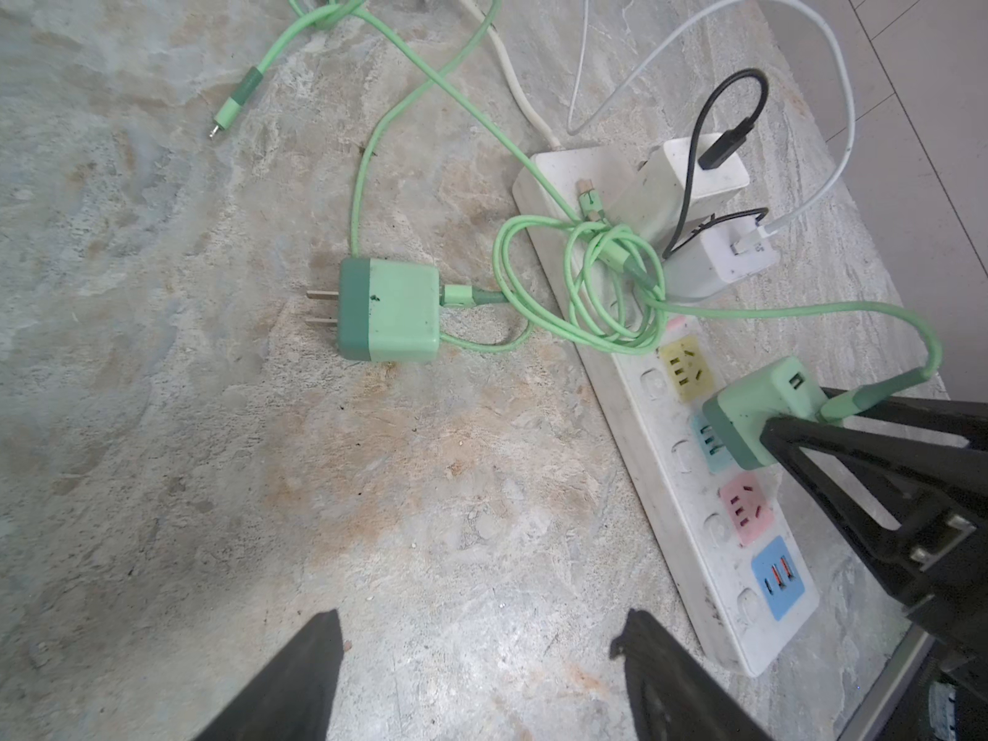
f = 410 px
the white power strip at column 747, row 590 distance from fingertips:
8.7 inches.
